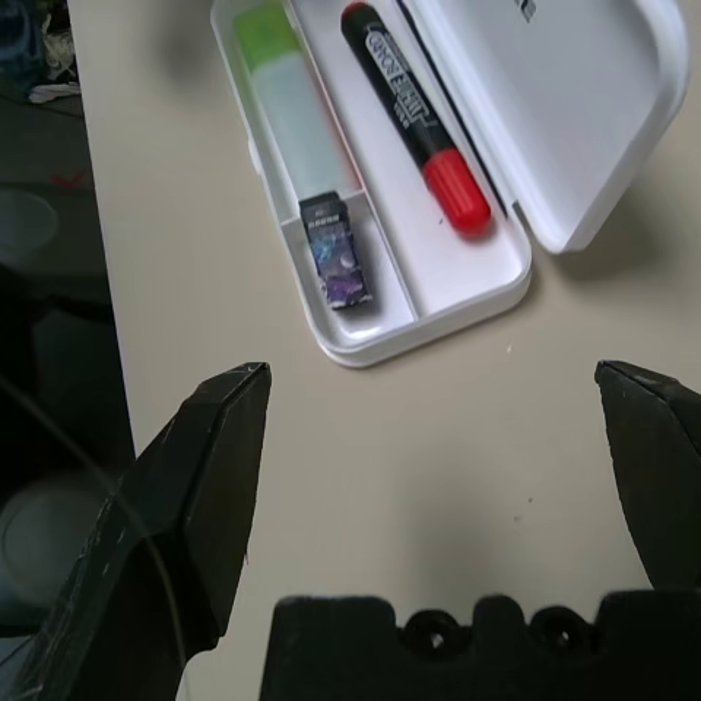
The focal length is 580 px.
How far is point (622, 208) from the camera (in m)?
0.219
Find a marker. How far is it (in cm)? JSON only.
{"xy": [447, 175], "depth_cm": 22.1}
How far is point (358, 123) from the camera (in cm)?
24.7
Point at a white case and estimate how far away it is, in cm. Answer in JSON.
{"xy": [567, 88], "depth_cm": 17.8}
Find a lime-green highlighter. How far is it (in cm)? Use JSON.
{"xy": [301, 124], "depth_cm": 24.7}
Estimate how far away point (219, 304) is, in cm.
23.4
